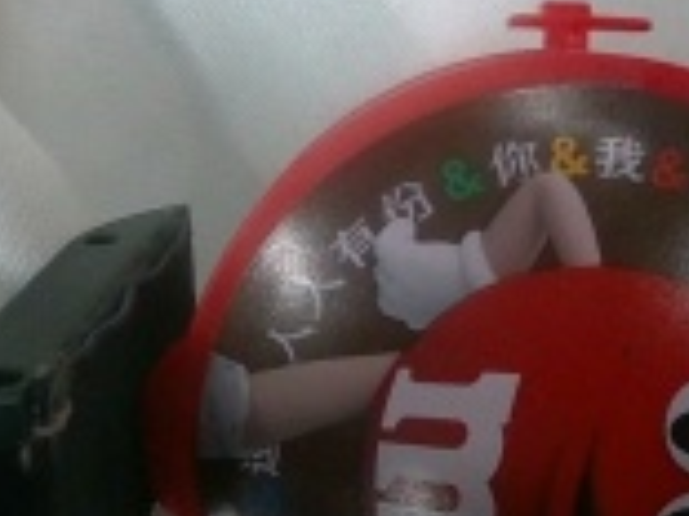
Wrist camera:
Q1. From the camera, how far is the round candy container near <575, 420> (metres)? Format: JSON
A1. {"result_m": 0.067}

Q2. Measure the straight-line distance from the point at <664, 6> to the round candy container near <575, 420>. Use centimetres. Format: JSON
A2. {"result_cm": 9.4}

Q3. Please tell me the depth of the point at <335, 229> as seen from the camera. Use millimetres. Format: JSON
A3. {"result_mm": 66}

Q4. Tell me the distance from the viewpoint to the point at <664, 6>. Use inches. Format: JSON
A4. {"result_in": 5.5}

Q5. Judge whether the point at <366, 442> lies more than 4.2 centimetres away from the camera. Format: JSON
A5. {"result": true}

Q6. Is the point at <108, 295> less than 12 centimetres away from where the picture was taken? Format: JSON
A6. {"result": true}

